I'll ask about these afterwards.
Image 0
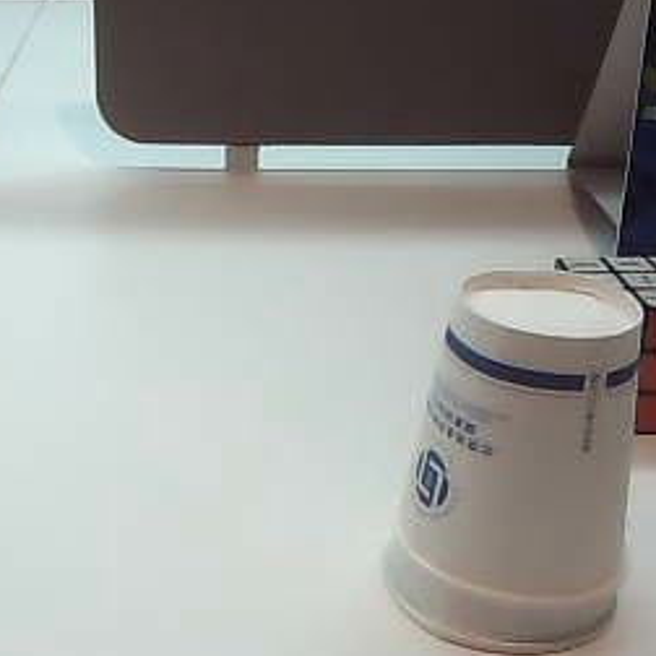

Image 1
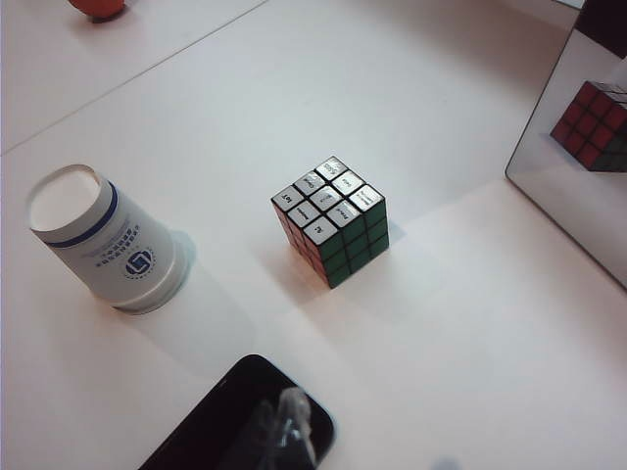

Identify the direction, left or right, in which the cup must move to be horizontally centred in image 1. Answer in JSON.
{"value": "right"}
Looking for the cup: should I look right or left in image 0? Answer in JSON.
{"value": "right"}
